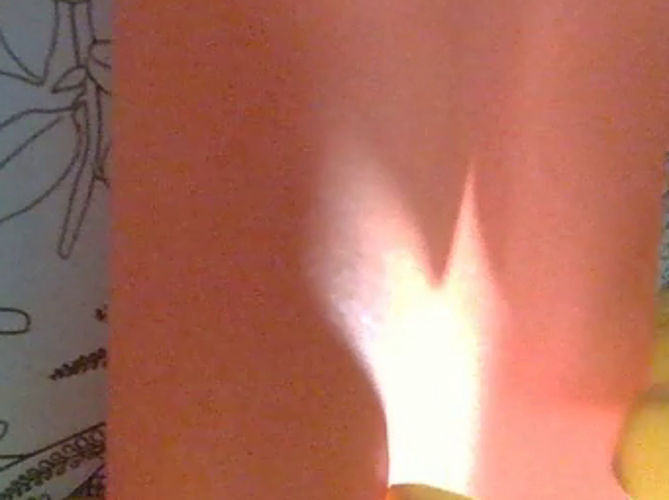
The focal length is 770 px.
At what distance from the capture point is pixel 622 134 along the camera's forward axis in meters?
0.104

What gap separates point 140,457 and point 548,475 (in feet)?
0.216

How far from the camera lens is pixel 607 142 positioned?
102 mm

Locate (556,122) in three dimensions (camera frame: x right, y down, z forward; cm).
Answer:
(2.6, -1.5, 9.6)

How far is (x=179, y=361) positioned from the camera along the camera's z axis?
77 millimetres

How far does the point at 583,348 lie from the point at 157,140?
0.234ft

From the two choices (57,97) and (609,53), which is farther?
(609,53)

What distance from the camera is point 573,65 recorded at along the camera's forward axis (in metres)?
0.094

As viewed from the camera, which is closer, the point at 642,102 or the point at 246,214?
the point at 246,214

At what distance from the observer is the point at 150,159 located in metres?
0.071

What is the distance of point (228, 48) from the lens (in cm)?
6.9

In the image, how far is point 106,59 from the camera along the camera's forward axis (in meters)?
0.069

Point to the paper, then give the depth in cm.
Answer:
[387, 69], 7.7 cm

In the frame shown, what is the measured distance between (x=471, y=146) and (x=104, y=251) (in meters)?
0.042

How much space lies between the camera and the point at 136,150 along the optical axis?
70mm

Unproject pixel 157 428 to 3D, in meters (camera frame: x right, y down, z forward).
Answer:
(-0.019, 0.019, 0.079)
